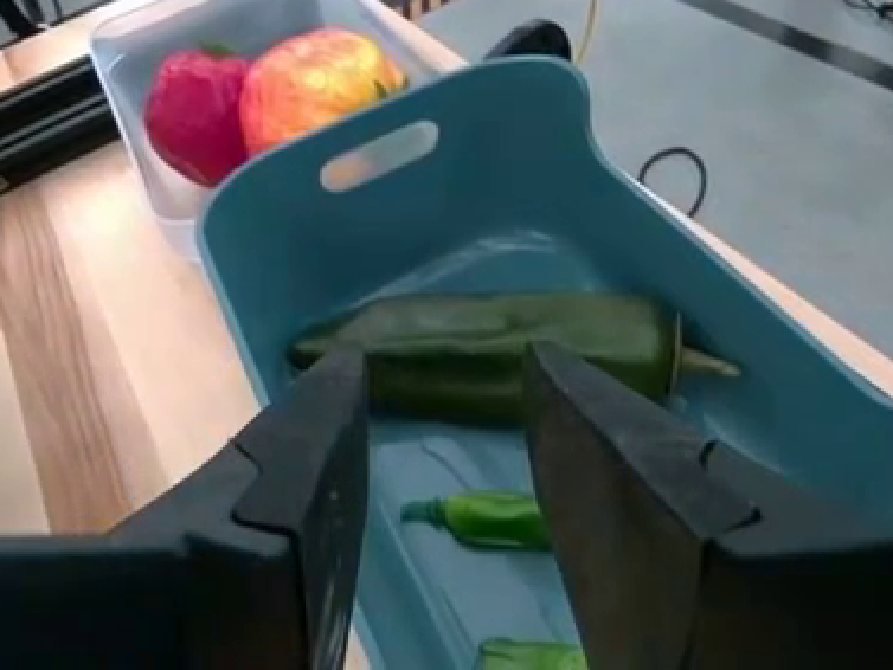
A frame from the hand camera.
Q: Which direction, left or right, in the image should the long green pepper at (486, 351) be carried to place it onto the red fruit at (193, 117)? Return JSON.
A: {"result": "left"}
Q: If this photo were flipped top to bottom, would the red fruit at (193, 117) appear to the left or right of the long green pepper at (486, 351)? Return JSON.
A: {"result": "left"}
Q: Suppose a robot must pull the pale grey bin at (226, 20), not push it, so it ends up further off-centre in the image. Which side of the pale grey bin at (226, 20) should the gripper hold, right or left? Return JSON.
A: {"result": "left"}
